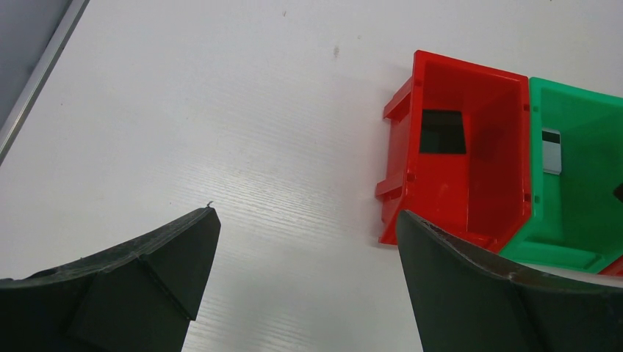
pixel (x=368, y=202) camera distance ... 332 mm
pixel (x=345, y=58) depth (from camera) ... 359 mm
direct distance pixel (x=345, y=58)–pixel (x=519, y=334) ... 343 mm
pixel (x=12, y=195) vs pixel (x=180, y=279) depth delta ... 174 mm
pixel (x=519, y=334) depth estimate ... 58 mm
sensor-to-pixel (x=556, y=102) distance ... 321 mm
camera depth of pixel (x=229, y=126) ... 324 mm
